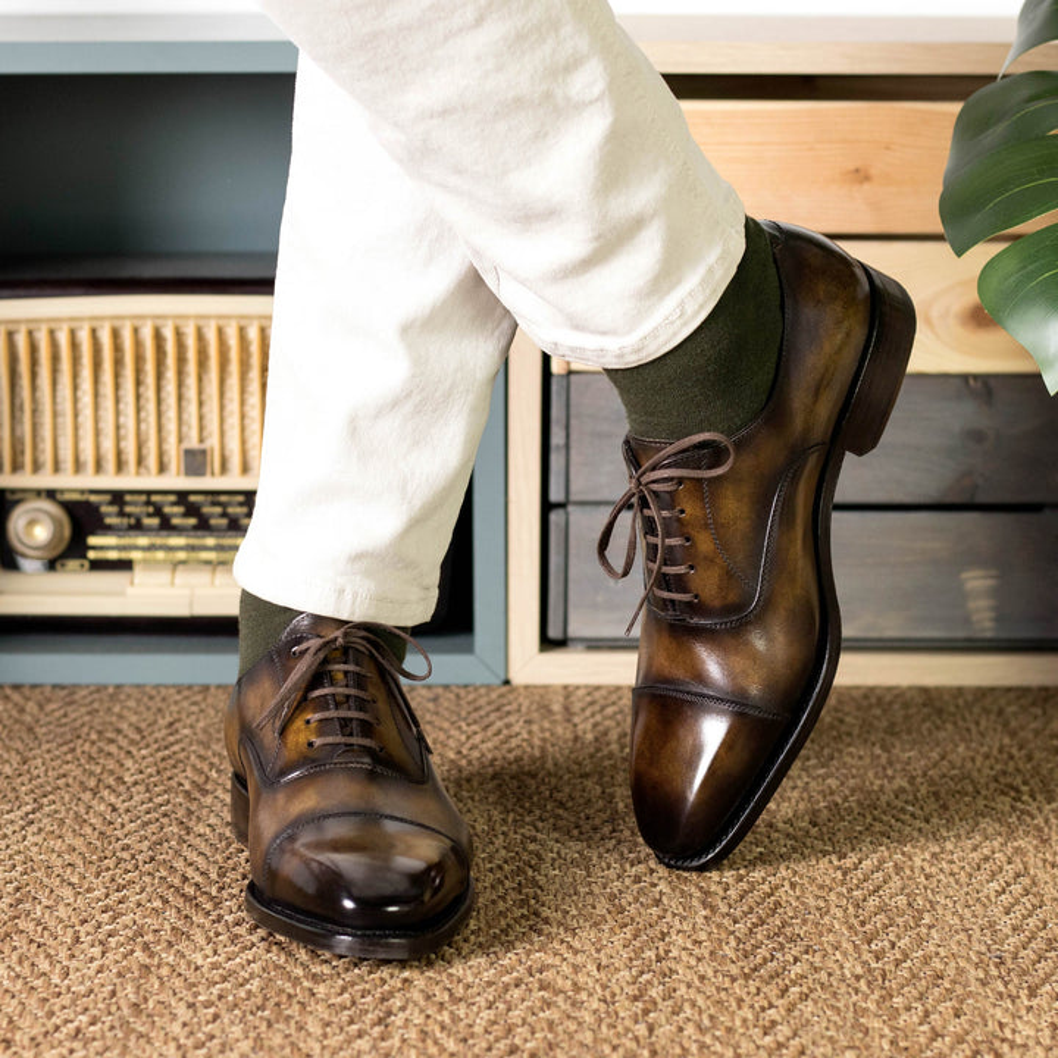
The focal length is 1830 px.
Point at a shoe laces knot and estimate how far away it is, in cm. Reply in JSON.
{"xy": [654, 510], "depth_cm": 82.6}
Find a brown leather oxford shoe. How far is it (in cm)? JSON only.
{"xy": [754, 559], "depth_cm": 82.1}
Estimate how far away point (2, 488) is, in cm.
113.8
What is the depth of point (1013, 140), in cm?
85.1
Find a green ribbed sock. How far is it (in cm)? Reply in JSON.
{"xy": [714, 359], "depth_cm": 78.5}
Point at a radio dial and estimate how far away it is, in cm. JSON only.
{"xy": [38, 529], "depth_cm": 113.4}
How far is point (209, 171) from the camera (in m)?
1.306
